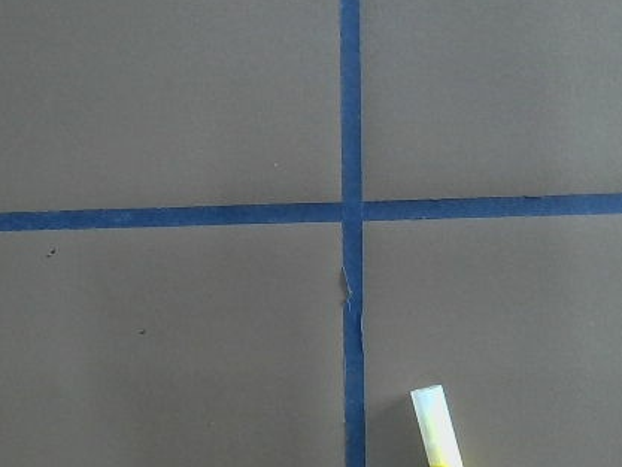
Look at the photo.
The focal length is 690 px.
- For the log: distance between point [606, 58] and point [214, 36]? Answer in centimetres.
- 19.8 centimetres
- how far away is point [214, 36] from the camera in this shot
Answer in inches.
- 14.5 inches
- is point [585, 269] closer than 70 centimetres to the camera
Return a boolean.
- true
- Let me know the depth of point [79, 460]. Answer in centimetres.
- 35.1 centimetres
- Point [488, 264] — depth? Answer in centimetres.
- 34.4 centimetres
